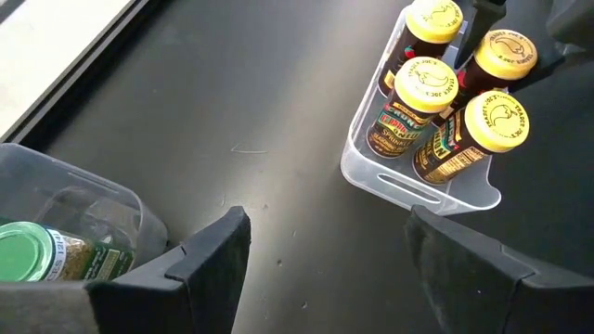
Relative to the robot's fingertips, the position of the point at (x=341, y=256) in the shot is lower.
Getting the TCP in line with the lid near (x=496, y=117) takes 5.6 inches right and 0.6 inches up.
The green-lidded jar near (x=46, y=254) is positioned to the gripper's left.
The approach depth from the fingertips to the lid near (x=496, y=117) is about 5.4 inches.
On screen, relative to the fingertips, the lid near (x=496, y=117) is higher.
